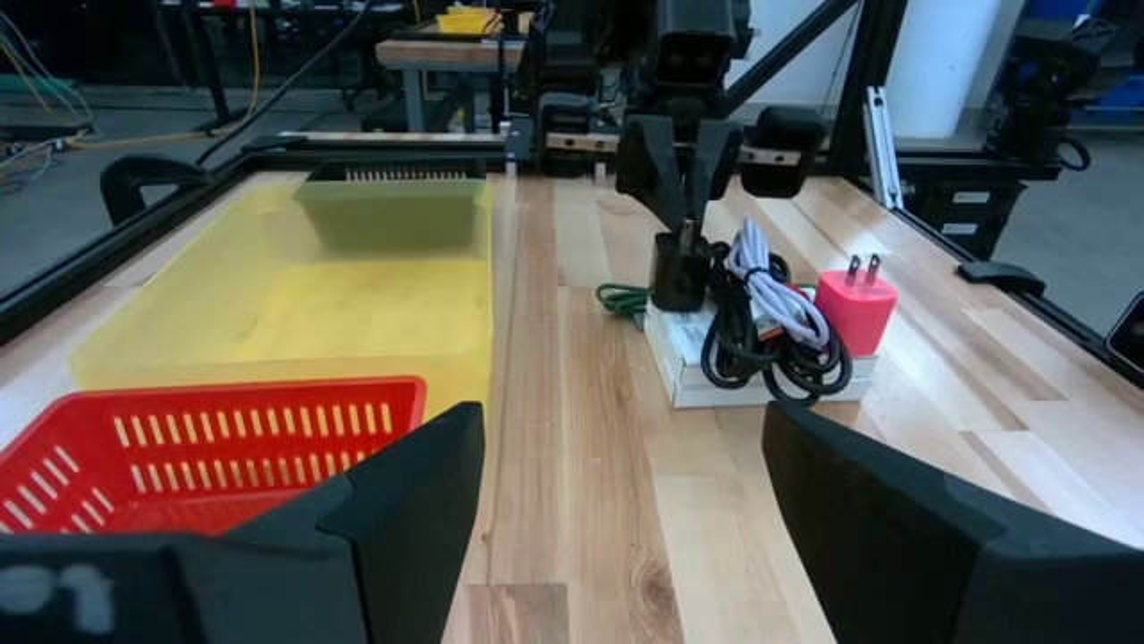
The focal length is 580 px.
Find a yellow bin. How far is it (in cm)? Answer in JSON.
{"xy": [328, 285], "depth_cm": 45.8}
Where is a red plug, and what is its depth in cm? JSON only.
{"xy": [855, 297], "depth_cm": 30.8}
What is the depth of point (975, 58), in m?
4.091
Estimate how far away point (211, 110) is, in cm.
463.5
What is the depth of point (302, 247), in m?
0.484
